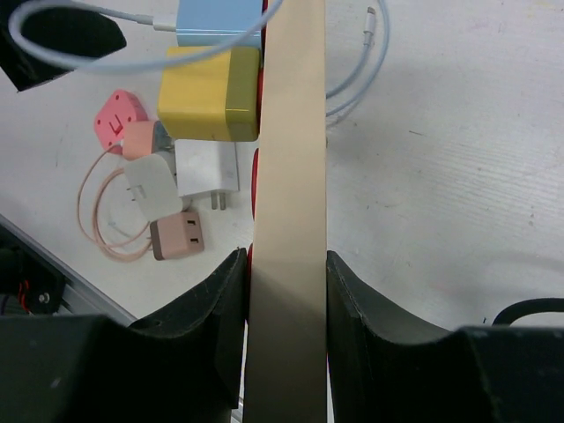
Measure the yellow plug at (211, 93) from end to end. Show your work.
Physical span ~ 4.2 cm
Edges: (161, 92), (257, 94)
Span in the image = sqrt((257 - 161)**2 + (94 - 92)**2) = 96 px
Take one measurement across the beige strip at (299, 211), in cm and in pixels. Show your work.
Physical span ~ 2.6 cm
Edges: (256, 211), (325, 211)
Span in the image = 325 - 256 = 69 px
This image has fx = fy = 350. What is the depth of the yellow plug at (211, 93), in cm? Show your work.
Depth = focal length * physical span / span in the image = 350 * 4.2 / 96 = 15.3 cm
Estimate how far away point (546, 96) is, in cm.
22.2
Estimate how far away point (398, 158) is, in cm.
26.3
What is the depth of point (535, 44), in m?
0.23
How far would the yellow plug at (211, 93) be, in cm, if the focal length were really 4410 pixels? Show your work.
Depth = focal length * physical span / span in the image = 4410 * 4.2 / 96 = 192.9 cm
